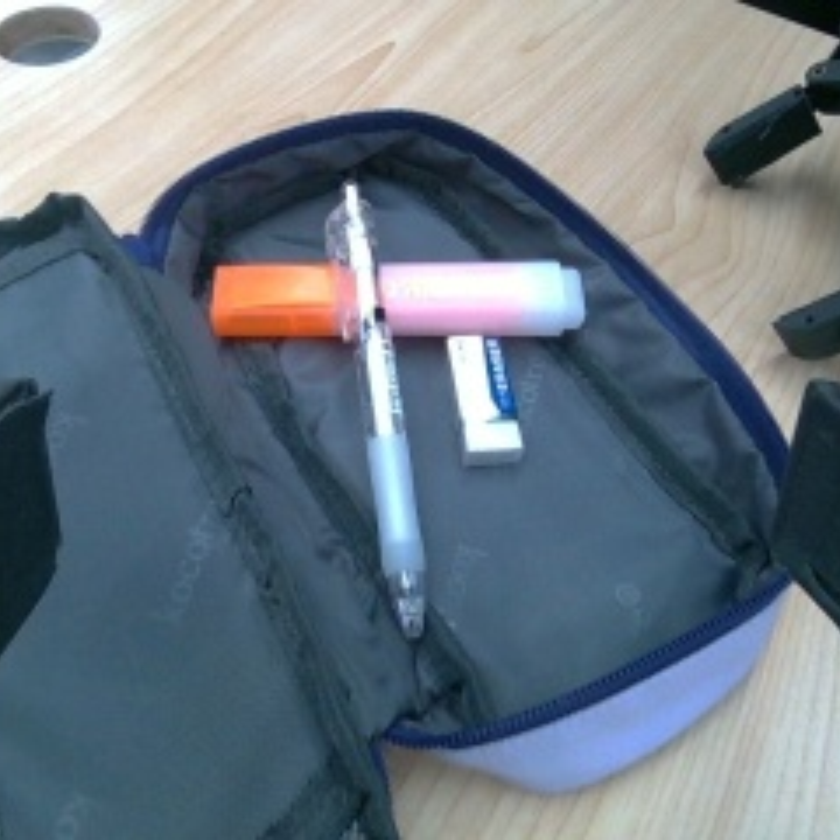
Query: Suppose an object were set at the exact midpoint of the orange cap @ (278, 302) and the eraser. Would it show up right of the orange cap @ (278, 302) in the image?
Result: yes
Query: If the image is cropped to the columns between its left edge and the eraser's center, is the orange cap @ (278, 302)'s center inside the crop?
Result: yes
